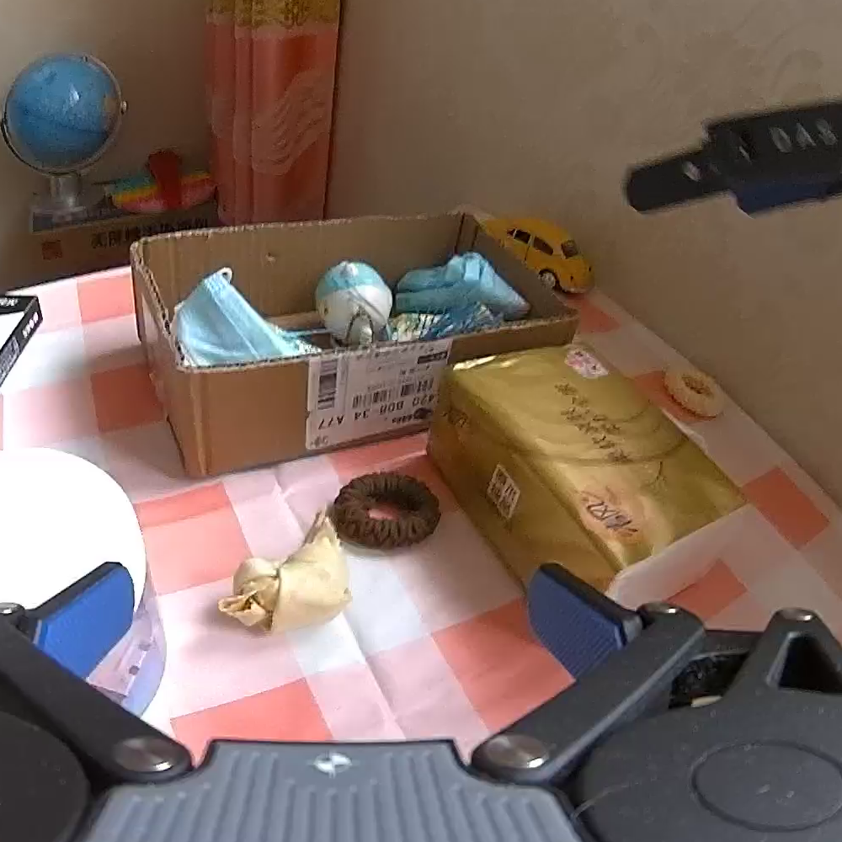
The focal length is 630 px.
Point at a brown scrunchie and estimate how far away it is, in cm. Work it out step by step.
Position in the image: (382, 487)
Endpoints: (333, 510), (439, 510)
Span in the image = 439 - 333 = 106 px
Actual span ≈ 5.1 cm
Depth = focal length × actual span / span in the image = 630 × 5.1 / 106 = 30.3 cm
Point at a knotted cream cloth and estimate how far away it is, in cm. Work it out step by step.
Position in the image: (303, 590)
Endpoints: (239, 621), (342, 553)
Span in the image = √((342 - 239)² + (621 - 553)²) = 123 px
Actual span ≈ 4.9 cm
Depth = focal length × actual span / span in the image = 630 × 4.9 / 123 = 25.1 cm
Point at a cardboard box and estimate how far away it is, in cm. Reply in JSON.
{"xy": [233, 415], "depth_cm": 28.3}
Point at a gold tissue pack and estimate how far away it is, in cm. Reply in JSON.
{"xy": [560, 460], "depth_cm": 24.7}
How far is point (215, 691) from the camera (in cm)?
22.5
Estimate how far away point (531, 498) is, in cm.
24.9
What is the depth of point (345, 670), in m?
0.24
